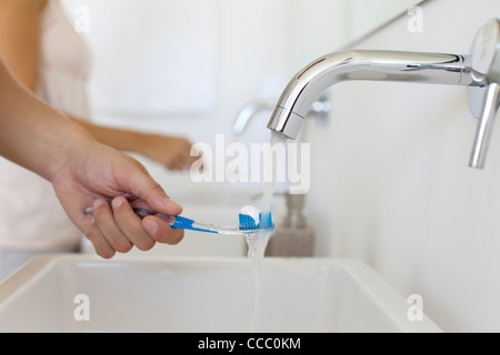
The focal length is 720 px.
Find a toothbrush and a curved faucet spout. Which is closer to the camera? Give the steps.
Toothbrush: pixel (243, 227), depth ≈ 73.9 cm
Curved faucet spout: pixel (363, 70), depth ≈ 62.1 cm
Compare the depths: 62.1 < 73.9
Closer to the camera: curved faucet spout
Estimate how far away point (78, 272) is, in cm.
86.5
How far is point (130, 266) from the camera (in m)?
0.87
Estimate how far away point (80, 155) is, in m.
0.85
